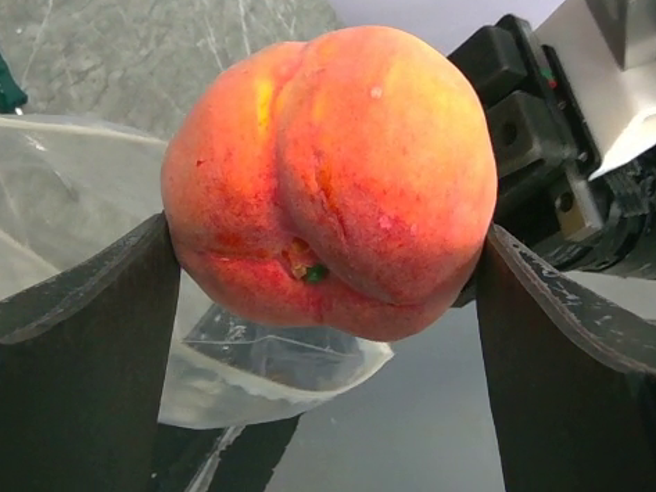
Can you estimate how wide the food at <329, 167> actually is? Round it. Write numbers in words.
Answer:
Seven centimetres
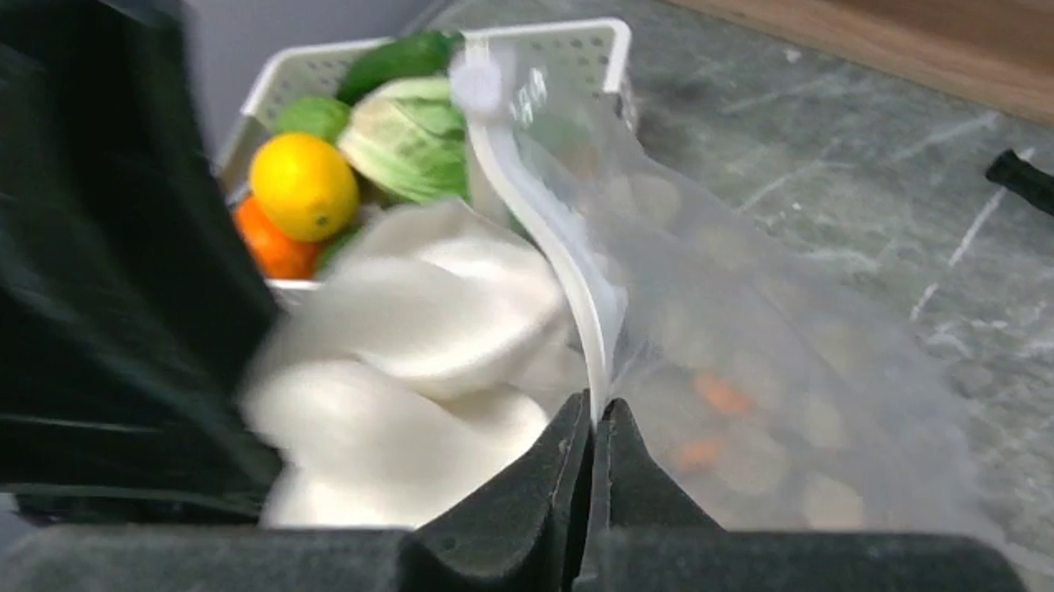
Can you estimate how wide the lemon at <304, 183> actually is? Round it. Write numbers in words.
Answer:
Six centimetres
